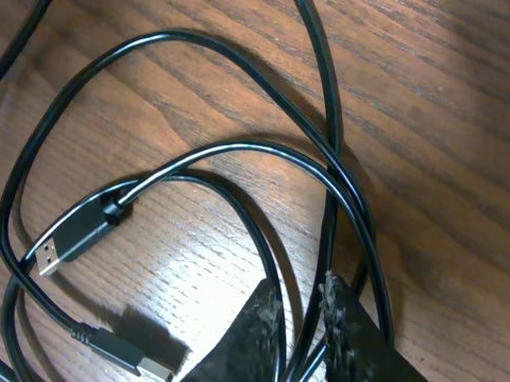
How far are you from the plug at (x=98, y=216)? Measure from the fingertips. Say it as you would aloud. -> ninety-one millimetres
